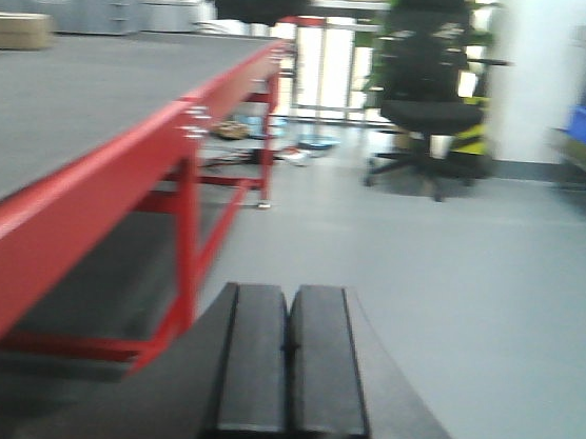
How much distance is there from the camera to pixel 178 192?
1.114m

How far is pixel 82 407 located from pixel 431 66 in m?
3.269

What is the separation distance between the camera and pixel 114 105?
970 mm

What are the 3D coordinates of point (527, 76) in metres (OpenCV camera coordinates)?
(1.329, -0.815, 2.985)

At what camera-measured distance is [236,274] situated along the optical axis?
6.394 ft

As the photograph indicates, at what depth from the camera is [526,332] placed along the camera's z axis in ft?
5.522

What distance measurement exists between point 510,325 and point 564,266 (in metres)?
0.569

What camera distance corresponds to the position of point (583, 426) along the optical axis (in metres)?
1.317

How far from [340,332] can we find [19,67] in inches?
60.01

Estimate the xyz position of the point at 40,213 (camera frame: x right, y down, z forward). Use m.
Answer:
(-0.252, -0.006, 0.514)

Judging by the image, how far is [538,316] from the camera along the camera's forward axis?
1771 mm

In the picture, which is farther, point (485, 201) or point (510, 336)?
point (485, 201)

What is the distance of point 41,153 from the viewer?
68.1 centimetres

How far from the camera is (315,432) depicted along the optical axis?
8.0cm

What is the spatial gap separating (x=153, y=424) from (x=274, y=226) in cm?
230.8

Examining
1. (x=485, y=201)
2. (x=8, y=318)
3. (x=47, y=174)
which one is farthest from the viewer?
(x=485, y=201)

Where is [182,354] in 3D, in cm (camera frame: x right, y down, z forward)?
(-2.0, 2.5, 9.6)

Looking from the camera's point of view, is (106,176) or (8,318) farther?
(106,176)

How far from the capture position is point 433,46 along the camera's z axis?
306.0 centimetres

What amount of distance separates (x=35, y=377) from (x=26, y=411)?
122 millimetres

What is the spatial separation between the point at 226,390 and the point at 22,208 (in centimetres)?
48.4

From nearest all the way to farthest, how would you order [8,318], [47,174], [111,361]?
[8,318] → [47,174] → [111,361]

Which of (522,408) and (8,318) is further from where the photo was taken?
(522,408)
